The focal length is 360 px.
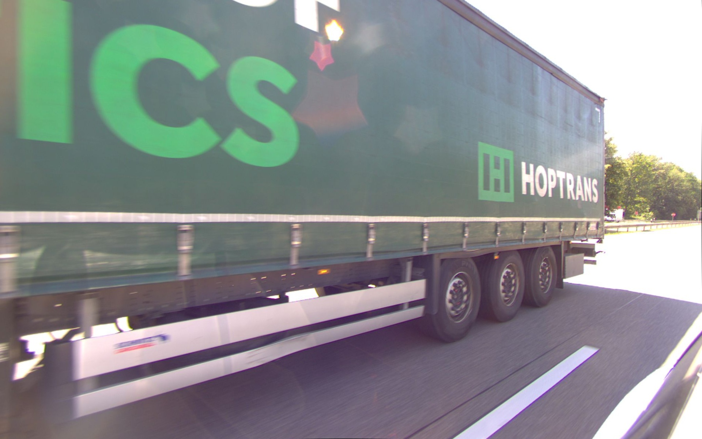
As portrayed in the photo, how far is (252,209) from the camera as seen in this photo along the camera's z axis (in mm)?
2397

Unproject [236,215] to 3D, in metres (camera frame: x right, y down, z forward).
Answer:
(-0.70, 0.00, 2.33)

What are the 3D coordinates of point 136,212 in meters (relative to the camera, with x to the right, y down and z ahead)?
(-1.11, -0.02, 1.93)

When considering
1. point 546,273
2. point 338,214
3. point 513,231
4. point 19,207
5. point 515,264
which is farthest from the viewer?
point 546,273

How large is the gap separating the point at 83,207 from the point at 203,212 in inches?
22.9

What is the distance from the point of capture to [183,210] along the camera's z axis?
2.10 meters

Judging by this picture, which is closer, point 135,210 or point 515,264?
point 135,210

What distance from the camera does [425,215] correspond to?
3.54 metres

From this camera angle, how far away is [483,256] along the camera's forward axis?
5.64 meters

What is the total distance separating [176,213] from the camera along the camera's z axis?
208 cm

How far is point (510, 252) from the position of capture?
16.8ft

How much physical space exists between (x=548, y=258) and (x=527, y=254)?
0.98 m

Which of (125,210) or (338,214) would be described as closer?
(125,210)

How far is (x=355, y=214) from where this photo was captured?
9.71 ft

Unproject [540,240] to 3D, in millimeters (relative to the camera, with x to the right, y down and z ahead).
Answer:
(2971, 366, 5560)

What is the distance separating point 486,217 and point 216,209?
3.44 metres

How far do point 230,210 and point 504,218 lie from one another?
12.6 feet

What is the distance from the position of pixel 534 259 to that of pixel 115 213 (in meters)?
5.88

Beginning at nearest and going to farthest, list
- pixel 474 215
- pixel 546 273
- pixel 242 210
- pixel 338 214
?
1. pixel 242 210
2. pixel 338 214
3. pixel 474 215
4. pixel 546 273

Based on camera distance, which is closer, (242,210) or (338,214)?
(242,210)

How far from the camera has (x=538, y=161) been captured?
218 inches

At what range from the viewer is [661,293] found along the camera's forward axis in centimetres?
691

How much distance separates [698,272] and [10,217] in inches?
531
